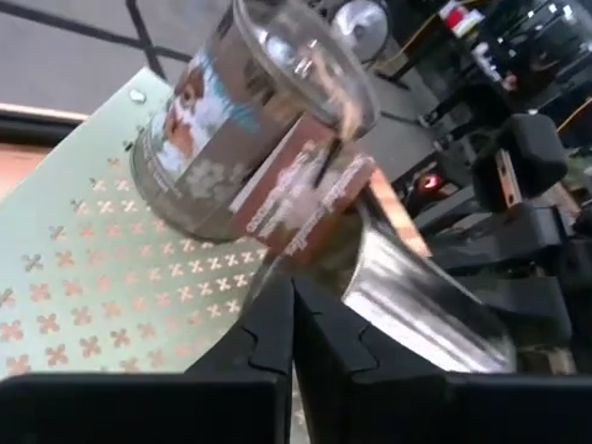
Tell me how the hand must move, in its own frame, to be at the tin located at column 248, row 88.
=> left: 1.3 centimeters, up: 5.3 centimeters and forward: 6.4 centimeters
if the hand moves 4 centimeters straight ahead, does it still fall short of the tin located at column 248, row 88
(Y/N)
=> Y
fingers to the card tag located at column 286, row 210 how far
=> approximately 6.3 centimeters
